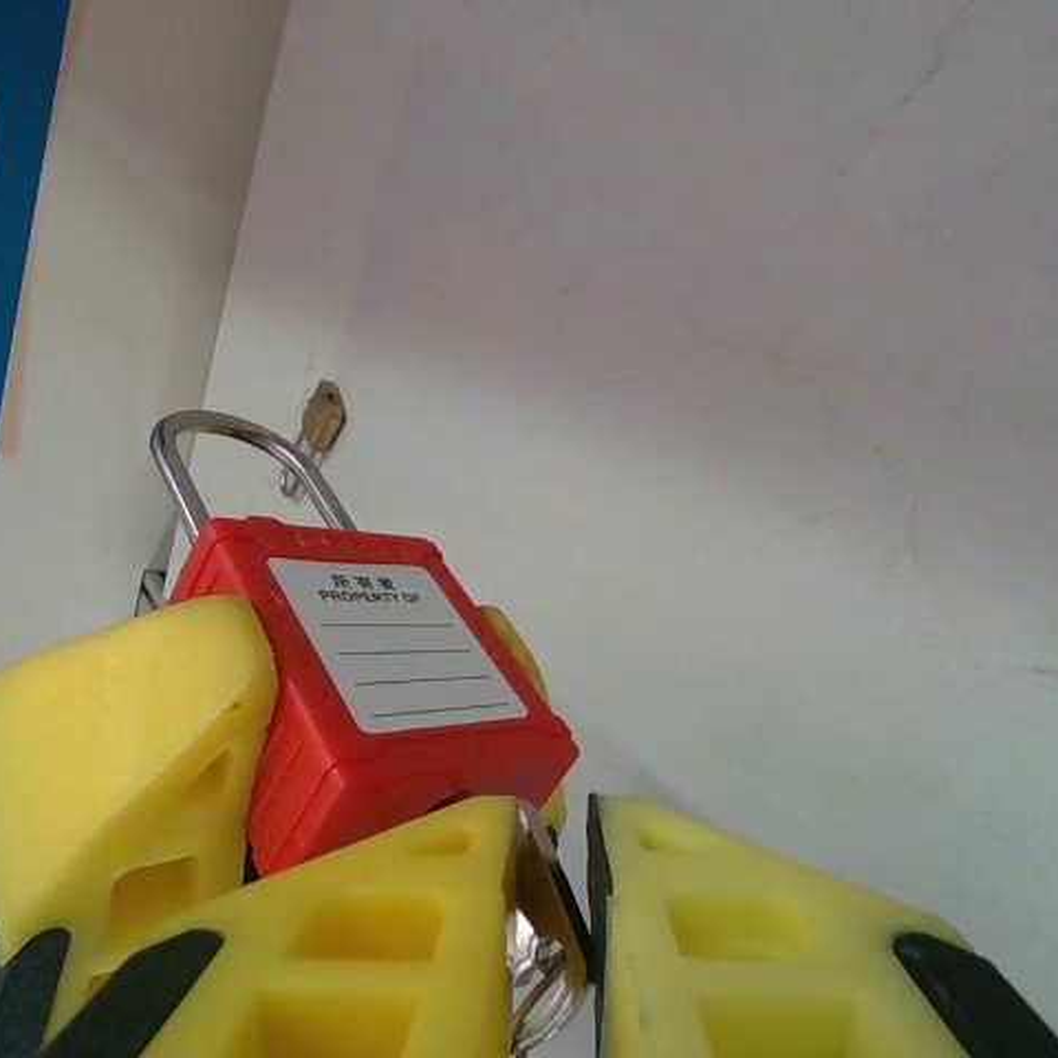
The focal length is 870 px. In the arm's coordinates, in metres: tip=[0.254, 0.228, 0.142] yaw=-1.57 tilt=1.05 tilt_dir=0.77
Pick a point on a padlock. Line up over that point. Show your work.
Padlock: pixel (406, 715)
Spot straight below the gripper: (1052, 780)
Error right in the image ~ -0.012 m
Error up in the image ~ 0.013 m
Image right, in the arm's axes = (cos(yaw), sin(yaw)) = (cos(-1.57), sin(-1.57)) = (0.001, -1.000)
Image up, in the arm's axes = (-sin(yaw), cos(yaw)) = (1.000, 0.001)
Move = error right * image right + error up * image up = -0.012 * (0.001, -1.000) + 0.013 * (1.000, 0.001) = (0.013, 0.012) m
Target = tip + move = (0.254, 0.228) + (0.013, 0.012) = (0.267, 0.240) m
Length of the move = sqrt(0.013**2 + 0.012**2) = 0.018 m
Lined up before moving (within 0.02 m)? 0.018 < 0.02, so yes
